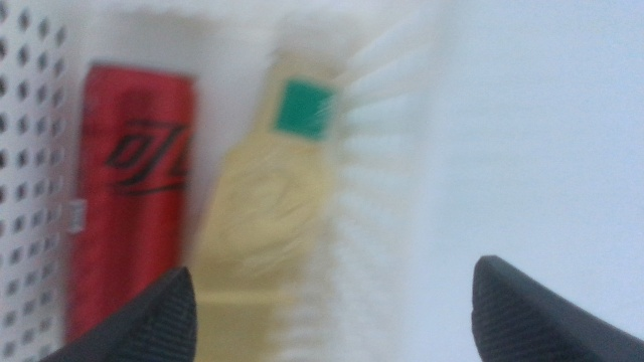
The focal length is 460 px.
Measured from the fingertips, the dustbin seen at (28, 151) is 0.169 m away.
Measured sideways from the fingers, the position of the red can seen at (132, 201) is 0.094 m to the left.
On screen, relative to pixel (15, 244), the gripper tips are lower.
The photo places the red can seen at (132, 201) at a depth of 0.218 m.
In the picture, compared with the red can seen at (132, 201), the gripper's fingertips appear lower.
